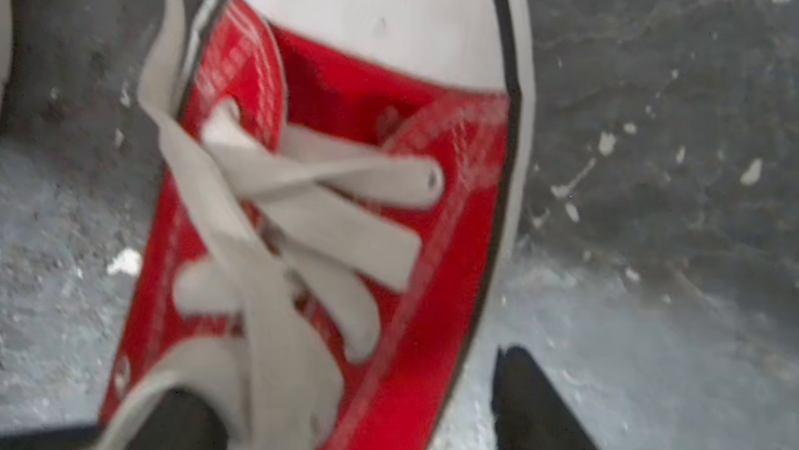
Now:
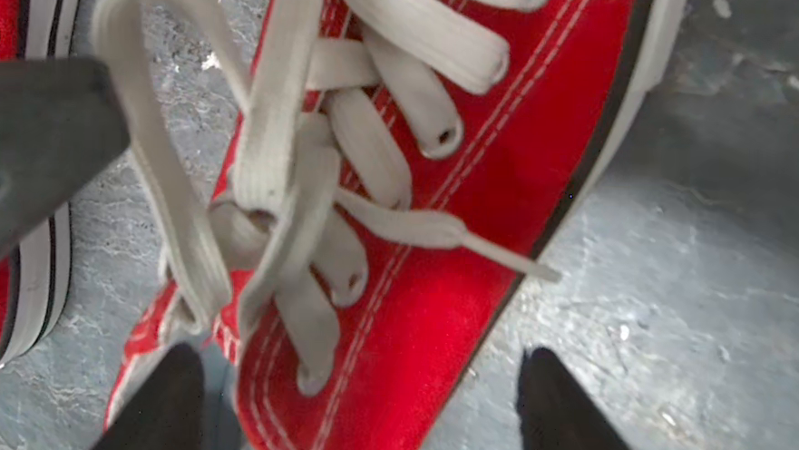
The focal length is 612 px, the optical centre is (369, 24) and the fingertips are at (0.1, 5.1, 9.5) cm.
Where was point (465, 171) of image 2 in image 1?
[382, 369]
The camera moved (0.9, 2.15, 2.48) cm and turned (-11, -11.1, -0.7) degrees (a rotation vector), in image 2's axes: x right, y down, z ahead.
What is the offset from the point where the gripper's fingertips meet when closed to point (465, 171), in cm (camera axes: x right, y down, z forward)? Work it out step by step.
Match in image 1: (382, 369)
Lens distortion: small, but non-square pixels can throw off triangulation
Estimated depth ≈ 11.7 cm
Right of the camera ≈ 1.9 cm
Down from the camera ≈ 2.6 cm
Offset = (right, down, depth) - fingertips = (1.9, 2.6, 11.7) - (0.1, 5.1, 9.5) = (1.8, -2.5, 2.2) cm
Would closing now pinch that exact spot? no
